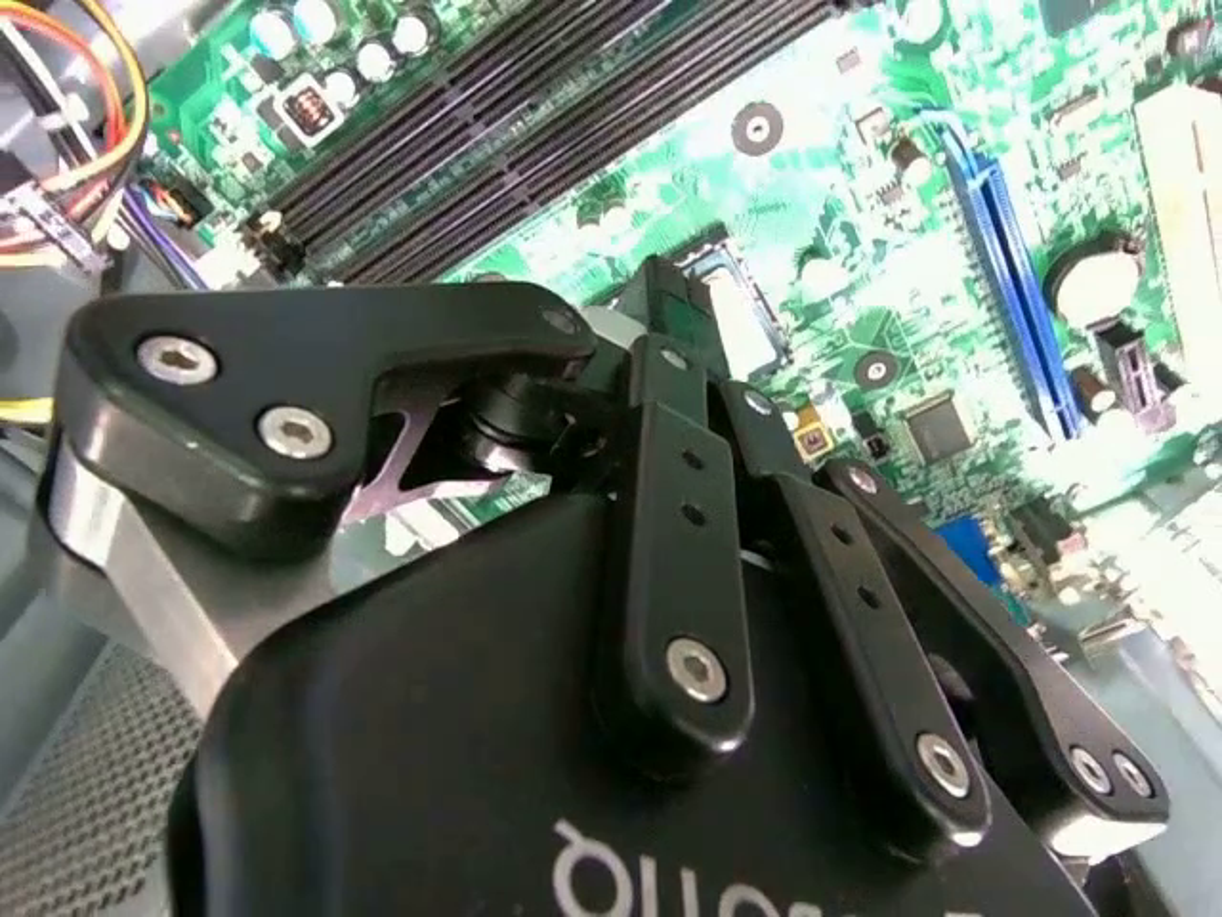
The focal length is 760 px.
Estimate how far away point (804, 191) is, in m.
0.180
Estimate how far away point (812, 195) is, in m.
0.181
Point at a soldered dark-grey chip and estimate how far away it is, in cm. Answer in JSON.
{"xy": [940, 434], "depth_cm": 22.1}
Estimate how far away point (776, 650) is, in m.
0.087
